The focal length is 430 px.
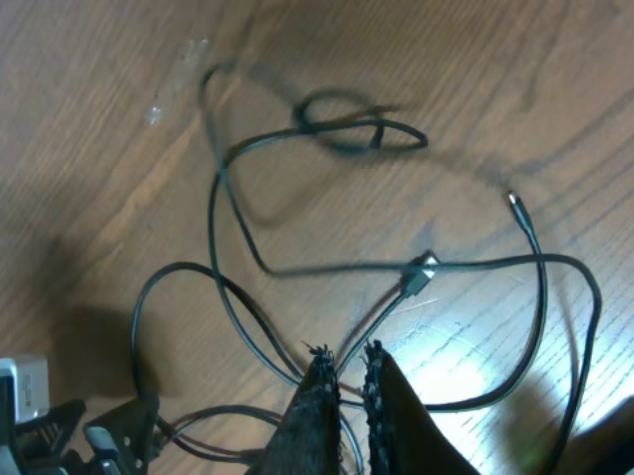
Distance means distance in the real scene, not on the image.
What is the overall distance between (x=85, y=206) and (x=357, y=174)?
0.245 metres

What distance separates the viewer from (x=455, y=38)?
0.290 m

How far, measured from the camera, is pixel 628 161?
0.885 feet

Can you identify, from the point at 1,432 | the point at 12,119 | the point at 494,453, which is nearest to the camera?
the point at 1,432

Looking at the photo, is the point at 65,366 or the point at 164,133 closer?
the point at 164,133

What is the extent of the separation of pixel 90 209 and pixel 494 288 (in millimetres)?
343

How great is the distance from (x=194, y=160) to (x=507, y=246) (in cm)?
25.1

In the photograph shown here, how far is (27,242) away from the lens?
1.341ft

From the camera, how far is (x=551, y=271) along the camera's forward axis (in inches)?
11.42

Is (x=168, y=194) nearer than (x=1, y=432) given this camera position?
No

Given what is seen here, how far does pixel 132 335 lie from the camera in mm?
389

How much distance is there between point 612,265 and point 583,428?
0.392ft

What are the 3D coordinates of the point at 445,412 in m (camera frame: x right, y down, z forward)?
(0.099, 0.134, 0.322)

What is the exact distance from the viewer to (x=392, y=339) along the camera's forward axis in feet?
1.071

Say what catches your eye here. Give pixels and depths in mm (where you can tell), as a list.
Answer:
- black cable (239, 304)
- small coil (350, 132): 317 mm

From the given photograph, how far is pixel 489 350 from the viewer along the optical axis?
0.308 metres

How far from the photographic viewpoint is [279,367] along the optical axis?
1.163 ft

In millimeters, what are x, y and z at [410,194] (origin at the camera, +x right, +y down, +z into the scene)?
(68, -31, 310)
